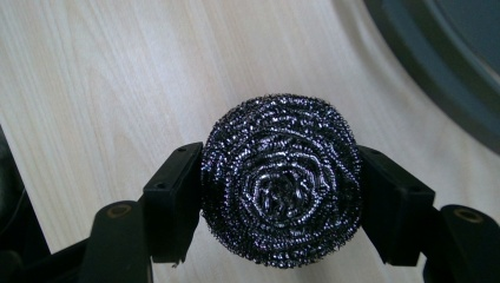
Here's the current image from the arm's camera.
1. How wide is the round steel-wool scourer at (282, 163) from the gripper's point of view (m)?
around 0.045 m
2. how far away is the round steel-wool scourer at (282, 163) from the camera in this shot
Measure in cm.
around 6.6 cm
